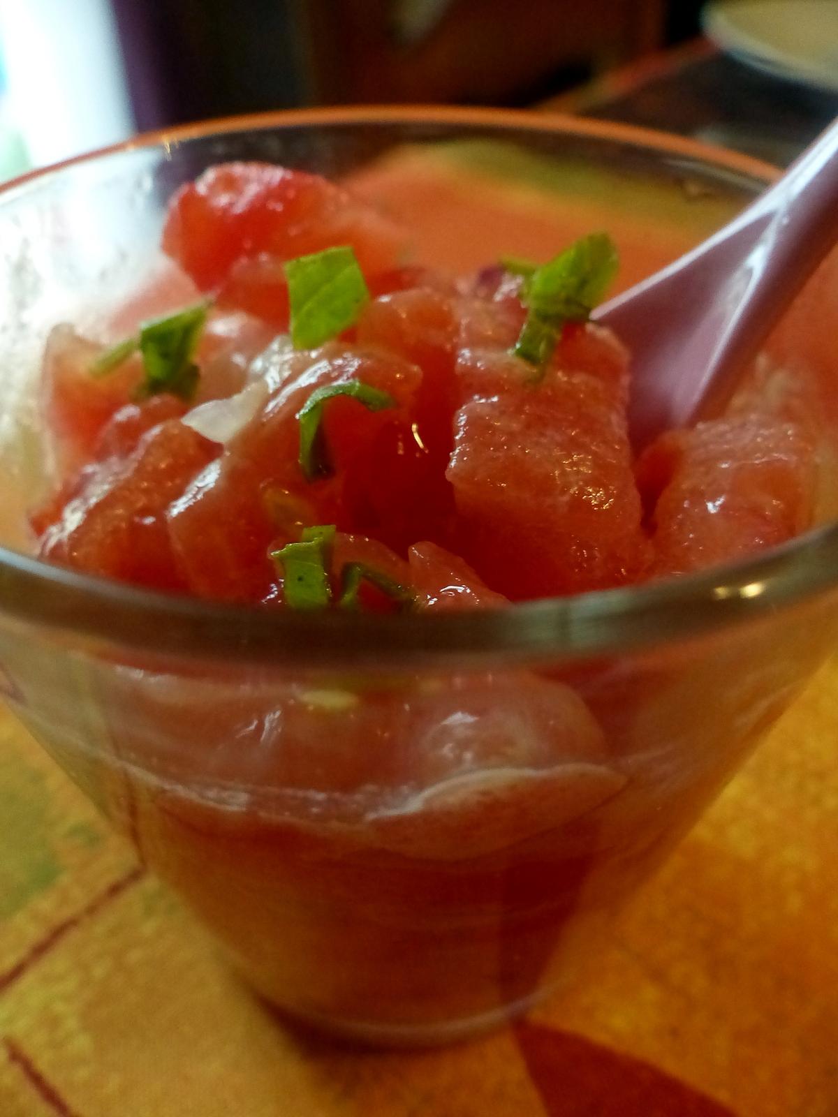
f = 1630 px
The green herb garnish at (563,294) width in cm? 0.9
